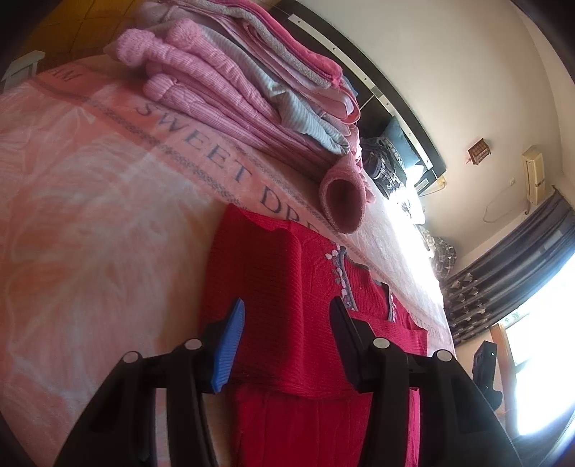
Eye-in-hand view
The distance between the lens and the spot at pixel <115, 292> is 10.7 cm.
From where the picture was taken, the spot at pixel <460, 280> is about 221.5 cm away.
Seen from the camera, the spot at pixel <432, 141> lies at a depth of 144.2 cm.
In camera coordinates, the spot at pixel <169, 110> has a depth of 23.4 cm.
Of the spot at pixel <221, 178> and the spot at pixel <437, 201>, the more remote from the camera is the spot at pixel <437, 201>.
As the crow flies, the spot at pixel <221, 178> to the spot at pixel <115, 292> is 17.4 cm.
